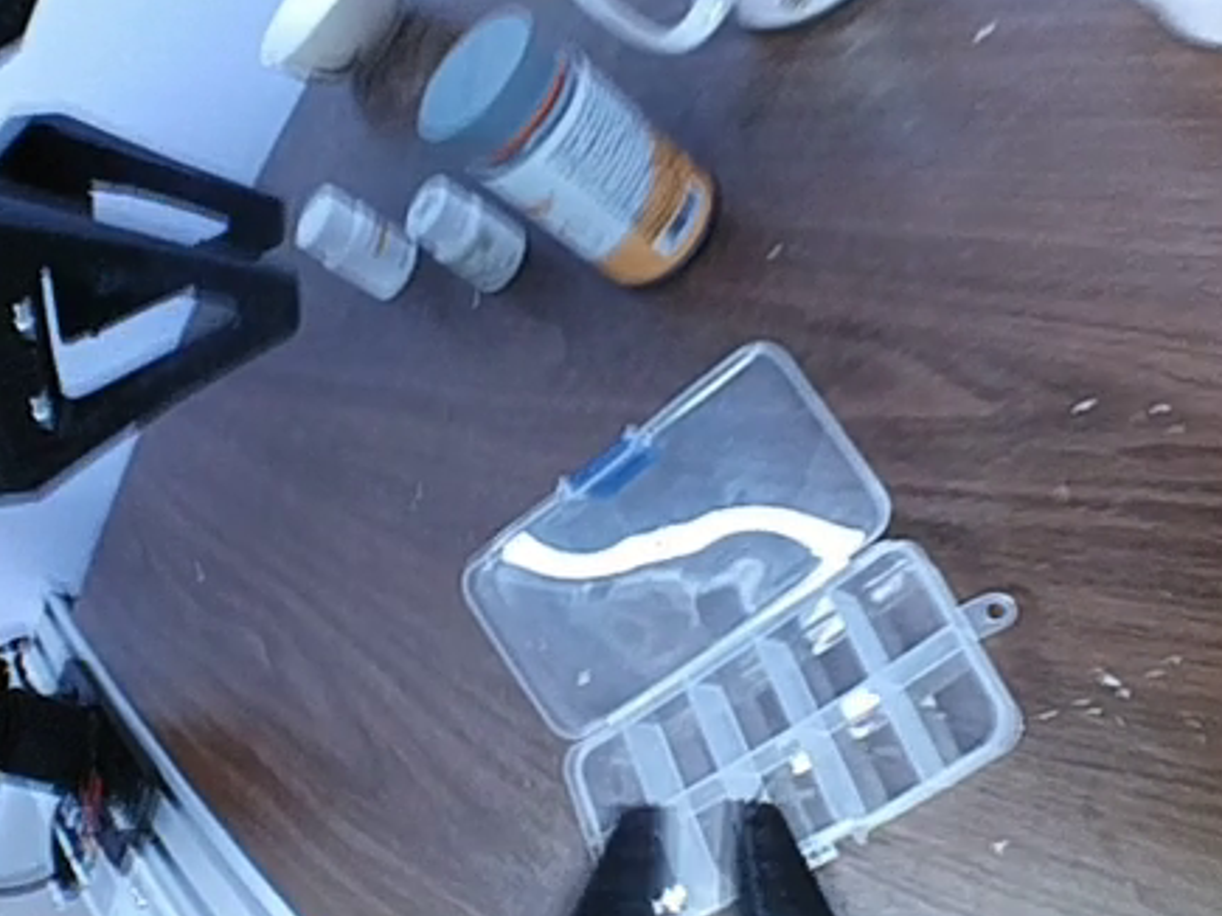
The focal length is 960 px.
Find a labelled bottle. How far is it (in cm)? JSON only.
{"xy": [518, 105], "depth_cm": 29.2}
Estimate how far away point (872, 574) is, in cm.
25.5
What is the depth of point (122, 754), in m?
0.452
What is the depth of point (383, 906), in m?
0.309
